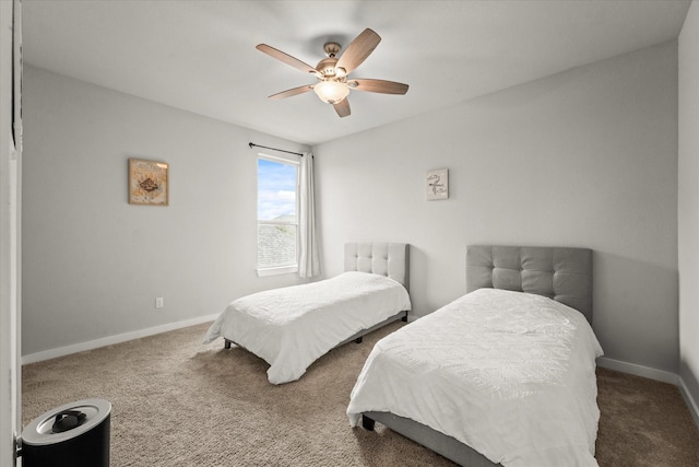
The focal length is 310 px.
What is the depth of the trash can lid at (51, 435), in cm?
101.2
